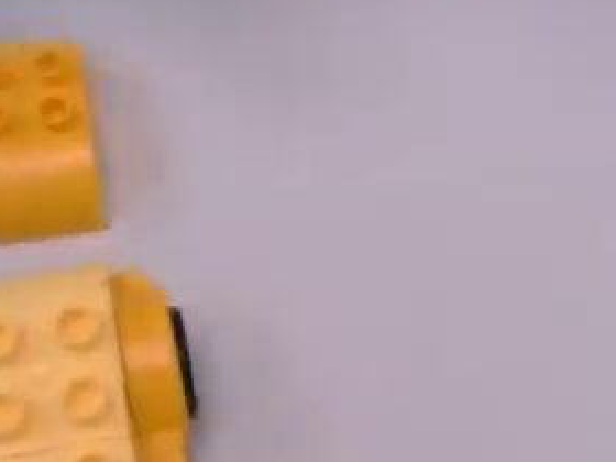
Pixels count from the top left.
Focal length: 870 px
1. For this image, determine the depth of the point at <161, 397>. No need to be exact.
Approx. 0.18 m
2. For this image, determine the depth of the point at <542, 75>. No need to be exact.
Approx. 0.28 m
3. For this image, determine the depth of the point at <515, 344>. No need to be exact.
Approx. 0.23 m
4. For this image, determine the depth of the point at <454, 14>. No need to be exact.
Approx. 0.29 m
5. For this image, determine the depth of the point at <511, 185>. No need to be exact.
Approx. 0.26 m
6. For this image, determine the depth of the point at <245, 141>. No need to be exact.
Approx. 0.26 m
